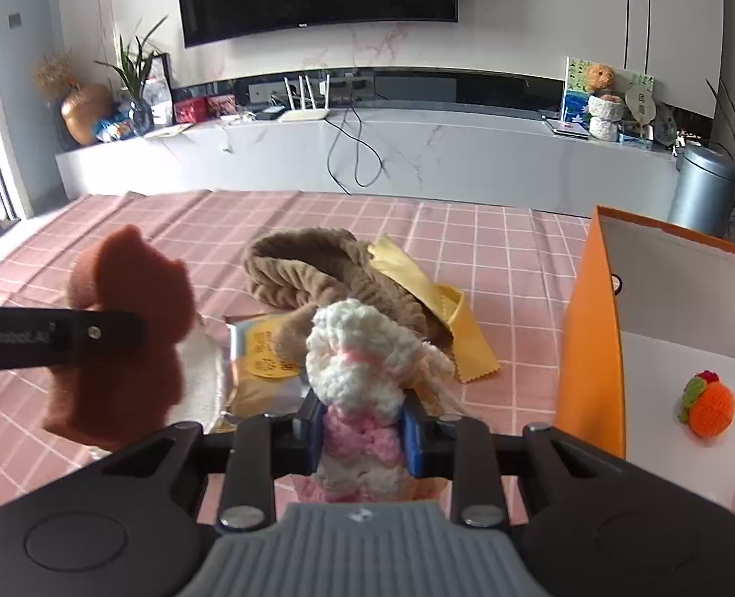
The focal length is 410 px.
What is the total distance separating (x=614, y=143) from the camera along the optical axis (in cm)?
127.5

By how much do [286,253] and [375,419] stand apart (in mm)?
302

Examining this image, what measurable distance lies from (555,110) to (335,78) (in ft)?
3.10

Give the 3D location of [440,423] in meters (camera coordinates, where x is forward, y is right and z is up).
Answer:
(0.099, 0.018, -0.031)

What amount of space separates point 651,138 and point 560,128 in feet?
1.30

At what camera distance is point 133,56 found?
1.60 m

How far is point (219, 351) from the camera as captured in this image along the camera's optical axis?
0.33 metres

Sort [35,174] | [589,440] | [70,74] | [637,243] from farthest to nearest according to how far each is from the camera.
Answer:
[35,174], [70,74], [637,243], [589,440]

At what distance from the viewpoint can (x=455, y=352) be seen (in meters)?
0.30

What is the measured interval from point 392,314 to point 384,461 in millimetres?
203

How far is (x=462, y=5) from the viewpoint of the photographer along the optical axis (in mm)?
1274

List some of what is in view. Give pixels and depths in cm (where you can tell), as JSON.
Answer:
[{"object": "yellow cloth", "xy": [442, 310], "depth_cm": 31.5}, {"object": "yellow label", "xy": [261, 354], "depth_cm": 29.6}, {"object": "headband", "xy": [327, 272]}, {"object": "box", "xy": [590, 348], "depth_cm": 20.6}]

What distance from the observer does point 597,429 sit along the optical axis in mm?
153

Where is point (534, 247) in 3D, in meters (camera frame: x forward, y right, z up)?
(0.461, 0.200, 0.062)

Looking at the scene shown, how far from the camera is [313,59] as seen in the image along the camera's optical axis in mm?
1557

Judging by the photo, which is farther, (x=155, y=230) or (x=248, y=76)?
(x=248, y=76)

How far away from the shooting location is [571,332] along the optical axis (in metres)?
0.28

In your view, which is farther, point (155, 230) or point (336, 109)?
point (336, 109)
